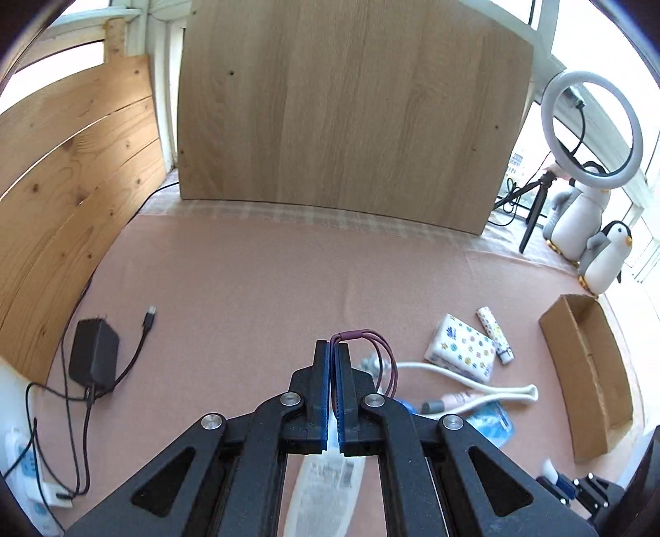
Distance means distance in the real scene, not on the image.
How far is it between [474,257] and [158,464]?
44.7 cm

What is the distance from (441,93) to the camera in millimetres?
269

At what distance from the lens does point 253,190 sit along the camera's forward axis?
367mm

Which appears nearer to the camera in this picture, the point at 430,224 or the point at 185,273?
the point at 185,273

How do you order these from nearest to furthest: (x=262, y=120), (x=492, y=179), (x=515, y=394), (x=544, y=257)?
(x=515, y=394) → (x=262, y=120) → (x=492, y=179) → (x=544, y=257)

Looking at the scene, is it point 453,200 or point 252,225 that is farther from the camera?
point 453,200

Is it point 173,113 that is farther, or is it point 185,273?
point 173,113

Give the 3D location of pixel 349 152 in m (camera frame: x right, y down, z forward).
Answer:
(0.026, -0.188, 0.335)

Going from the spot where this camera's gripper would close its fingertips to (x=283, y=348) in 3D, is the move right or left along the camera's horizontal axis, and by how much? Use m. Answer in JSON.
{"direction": "left", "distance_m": 0.046}

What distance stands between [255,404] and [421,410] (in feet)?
0.492

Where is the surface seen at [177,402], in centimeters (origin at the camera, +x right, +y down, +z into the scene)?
(-13.7, 10.9, 17.9)

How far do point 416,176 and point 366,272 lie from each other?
0.182 metres

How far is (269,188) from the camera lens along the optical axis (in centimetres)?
36.6

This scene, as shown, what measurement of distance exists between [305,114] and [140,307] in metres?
0.325

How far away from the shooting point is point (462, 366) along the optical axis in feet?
0.719

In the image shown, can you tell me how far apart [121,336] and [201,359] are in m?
0.106

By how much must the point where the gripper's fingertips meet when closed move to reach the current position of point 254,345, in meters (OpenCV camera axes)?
(-0.074, 0.026, 0.101)

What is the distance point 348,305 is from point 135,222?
14.18 inches

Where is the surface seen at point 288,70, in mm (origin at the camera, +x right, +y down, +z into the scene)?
(-57, -285, 253)

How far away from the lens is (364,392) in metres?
0.085

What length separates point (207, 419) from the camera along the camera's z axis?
0.064 m

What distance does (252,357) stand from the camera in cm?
22.3

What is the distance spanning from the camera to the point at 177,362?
7.98 inches

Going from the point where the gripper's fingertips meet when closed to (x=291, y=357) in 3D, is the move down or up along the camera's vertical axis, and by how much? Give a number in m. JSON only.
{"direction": "down", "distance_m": 0.036}

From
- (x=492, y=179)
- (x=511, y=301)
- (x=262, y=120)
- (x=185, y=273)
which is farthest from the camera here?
(x=492, y=179)

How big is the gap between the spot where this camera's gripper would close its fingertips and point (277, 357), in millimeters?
115

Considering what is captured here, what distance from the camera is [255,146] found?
322 millimetres
